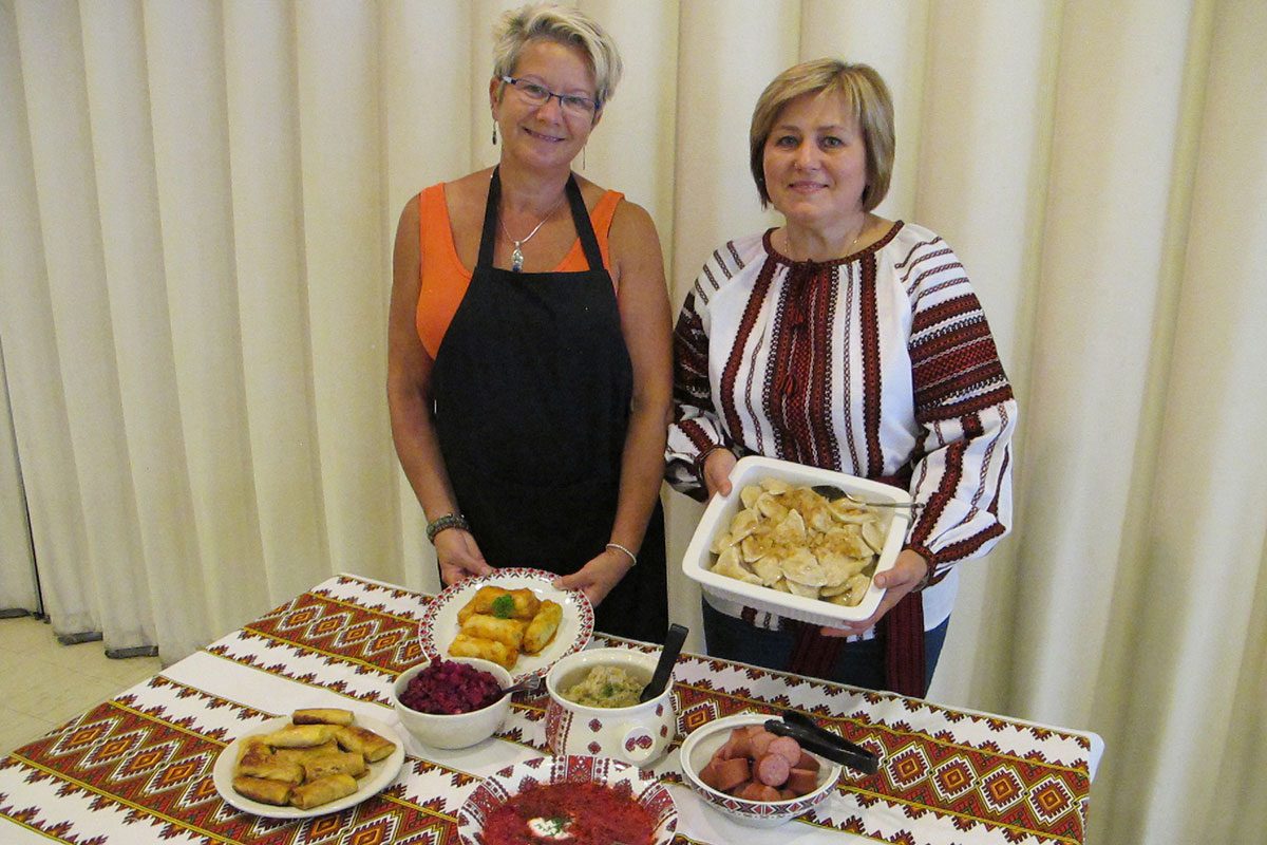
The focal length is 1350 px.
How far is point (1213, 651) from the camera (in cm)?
248.3
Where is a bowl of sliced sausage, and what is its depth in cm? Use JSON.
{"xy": [755, 772], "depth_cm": 169.4}
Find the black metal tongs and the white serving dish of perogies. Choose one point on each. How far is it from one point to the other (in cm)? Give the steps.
Black metal tongs: pixel (824, 742), depth ≈ 173.9 cm
White serving dish of perogies: pixel (771, 596), depth ≈ 183.2 cm
Difference across the image ≈ 18.5 cm
Depth difference = 183.2 − 173.9 = 9.3 cm
Total distance = √(difference across the image² + depth difference²) = √(18.5² + 9.3²) = 20.7 cm
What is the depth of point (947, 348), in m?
2.068
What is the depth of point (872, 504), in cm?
199.8
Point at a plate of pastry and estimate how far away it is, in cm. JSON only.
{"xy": [308, 764], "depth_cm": 174.5}
